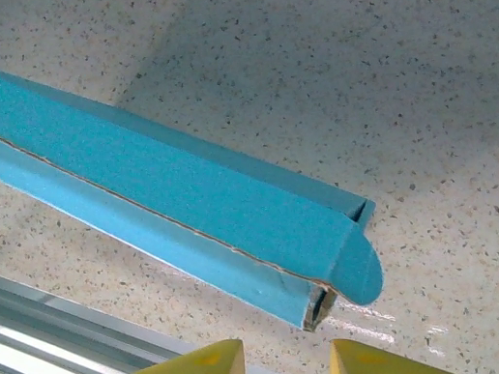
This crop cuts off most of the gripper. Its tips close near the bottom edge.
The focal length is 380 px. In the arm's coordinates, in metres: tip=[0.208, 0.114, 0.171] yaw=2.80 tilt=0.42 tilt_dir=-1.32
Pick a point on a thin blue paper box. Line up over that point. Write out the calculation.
Thin blue paper box: at (272, 235)
Spot straight below the gripper: (307, 316)
Error right in the picture ≈ -0.009 m
Error up in the picture ≈ 0.028 m
Picture right, in the arm's axes = (cos(yaw), sin(yaw)) = (cos(2.80), sin(2.80)) = (-0.942, 0.335)
Picture up, in the arm's axes = (-sin(yaw), cos(yaw)) = (-0.335, -0.942)
Move = error right * picture right + error up * picture up = -0.009 * (-0.942, 0.335) + 0.028 * (-0.335, -0.942) = (-0.001, -0.029) m
Goal = tip + move = (0.208, 0.114) + (-0.001, -0.029) = (0.207, 0.085) m
Distance to move = sqrt((-0.001)^2 + (-0.029)^2) = 0.029 m
Already lined up (within 0.02 m)? 0.029 >= 0.02, so no
